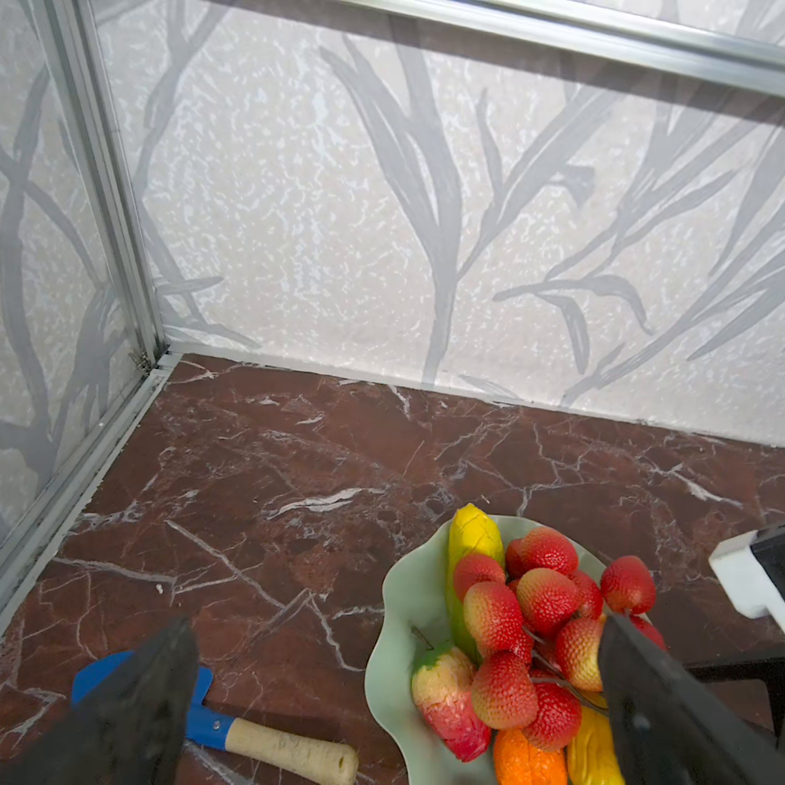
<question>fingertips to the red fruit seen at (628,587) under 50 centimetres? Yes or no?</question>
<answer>Yes</answer>
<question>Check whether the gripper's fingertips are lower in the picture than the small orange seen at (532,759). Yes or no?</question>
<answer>No.</answer>
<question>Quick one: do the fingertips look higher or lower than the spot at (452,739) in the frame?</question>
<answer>The fingertips are higher in the frame.</answer>
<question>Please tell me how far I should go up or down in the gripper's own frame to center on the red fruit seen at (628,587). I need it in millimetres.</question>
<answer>It's 162 millimetres down.</answer>
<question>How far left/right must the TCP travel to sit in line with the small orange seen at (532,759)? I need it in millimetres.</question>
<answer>My estimate is 91 millimetres right.</answer>
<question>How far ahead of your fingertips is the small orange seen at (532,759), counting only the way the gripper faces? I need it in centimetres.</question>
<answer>Roughly 9.5 centimetres ahead of the tips.</answer>
